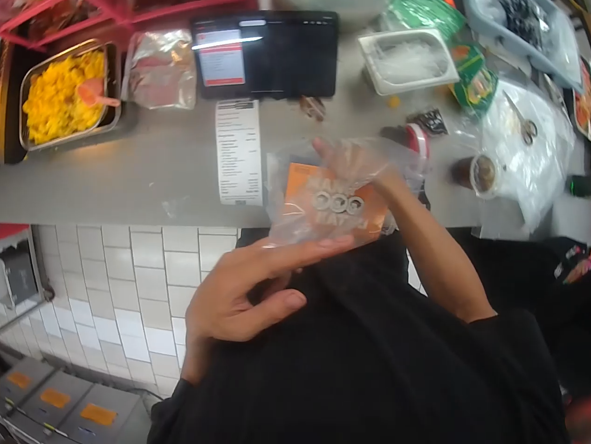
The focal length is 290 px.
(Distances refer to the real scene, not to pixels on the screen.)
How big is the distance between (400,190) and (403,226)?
4.8cm

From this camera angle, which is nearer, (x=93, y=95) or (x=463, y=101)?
(x=93, y=95)

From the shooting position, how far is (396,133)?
1.724 ft

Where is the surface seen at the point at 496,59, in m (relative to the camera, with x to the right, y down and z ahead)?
(0.524, -0.389, 0.500)

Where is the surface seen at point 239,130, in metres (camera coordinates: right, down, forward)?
(-0.098, -0.165, 0.495)

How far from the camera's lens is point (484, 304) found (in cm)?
30.2

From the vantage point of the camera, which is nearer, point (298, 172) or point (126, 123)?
point (298, 172)

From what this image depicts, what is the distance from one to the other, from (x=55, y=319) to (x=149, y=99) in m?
1.897

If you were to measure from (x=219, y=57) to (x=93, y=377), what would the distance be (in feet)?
7.656

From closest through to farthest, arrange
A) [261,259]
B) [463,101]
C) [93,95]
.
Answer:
1. [261,259]
2. [93,95]
3. [463,101]

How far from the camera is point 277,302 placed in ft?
0.709

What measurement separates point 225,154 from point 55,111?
418 millimetres

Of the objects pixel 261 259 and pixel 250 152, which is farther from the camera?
pixel 250 152

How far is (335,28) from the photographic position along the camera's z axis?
0.400m

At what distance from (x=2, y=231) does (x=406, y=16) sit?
2000 millimetres

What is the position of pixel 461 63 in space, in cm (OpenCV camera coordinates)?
(32.9, -29.0, 41.7)

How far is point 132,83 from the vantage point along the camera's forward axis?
476 millimetres

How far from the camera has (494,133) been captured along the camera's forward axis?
0.507m

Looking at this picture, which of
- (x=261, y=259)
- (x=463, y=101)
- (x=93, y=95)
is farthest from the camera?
(x=463, y=101)

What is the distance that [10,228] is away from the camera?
3.400ft

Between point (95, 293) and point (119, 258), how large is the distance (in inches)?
14.96

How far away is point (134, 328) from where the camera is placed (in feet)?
4.764

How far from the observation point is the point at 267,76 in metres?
0.464
